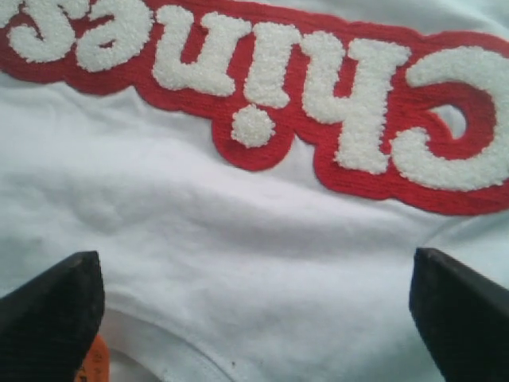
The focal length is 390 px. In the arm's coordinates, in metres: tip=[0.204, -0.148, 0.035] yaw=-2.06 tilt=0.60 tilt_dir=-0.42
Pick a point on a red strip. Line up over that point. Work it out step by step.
Red strip: pixel (280, 131)
Spot straight below the gripper: (261, 275)
Error right in the picture ≈ 0.009 m
Error up in the picture ≈ 0.066 m
Picture right, in the arm's axes = (cos(yaw), sin(yaw)) = (cos(-2.06), sin(-2.06)) = (-0.470, -0.883)
Picture up, in the arm's axes = (-sin(yaw), cos(yaw)) = (0.883, -0.470)
Move = error right × picture right + error up × picture up = 0.009 × (-0.470, -0.883) + 0.066 × (0.883, -0.470) = (0.054, -0.039) m
New position = tip + move = (0.204, -0.148) + (0.054, -0.039) = (0.258, -0.187) m
Distance to move = √(0.054² + (-0.039)²) = 0.067 m
Lined up already (within 0.02 m)? 0.067 ≥ 0.02, so no
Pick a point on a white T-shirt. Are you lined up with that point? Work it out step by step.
White T-shirt: pixel (238, 231)
Spot straight below the gripper: (261, 275)
Error right in the picture ≈ -0.010 m
Error up in the picture ≈ 0.019 m
Picture right, in the arm's axes = (cos(yaw), sin(yaw)) = (cos(-2.06), sin(-2.06)) = (-0.470, -0.883)
Picture up, in the arm's axes = (-sin(yaw), cos(yaw)) = (0.883, -0.470)
Move = error right × picture right + error up × picture up = -0.010 × (-0.470, -0.883) + 0.019 × (0.883, -0.470) = (0.021, 0.000) m
New position = tip + move = (0.204, -0.148) + (0.021, 0.000) = (0.225, -0.148) m
Distance to move = √(0.021² + 0.000²) = 0.021 m
Lined up (within 0.02 m)? 0.021 ≥ 0.02, so no
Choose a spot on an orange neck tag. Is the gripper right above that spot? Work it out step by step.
Orange neck tag: pixel (95, 361)
Spot straight below the gripper: (261, 275)
Error right in the picture ≈ -0.061 m
Error up in the picture ≈ -0.030 m
Picture right, in the arm's axes = (cos(yaw), sin(yaw)) = (cos(-2.06), sin(-2.06)) = (-0.470, -0.883)
Picture up, in the arm's axes = (-sin(yaw), cos(yaw)) = (0.883, -0.470)
Move = error right × picture right + error up × picture up = -0.061 × (-0.470, -0.883) + (-0.030) × (0.883, -0.470) = (0.002, 0.068) m
New position = tip + move = (0.204, -0.148) + (0.002, 0.068) = (0.206, -0.080) m
Distance to move = √(0.002² + 0.068²) = 0.068 m
Lined up (within 0.02 m)? 0.068 ≥ 0.02, so no
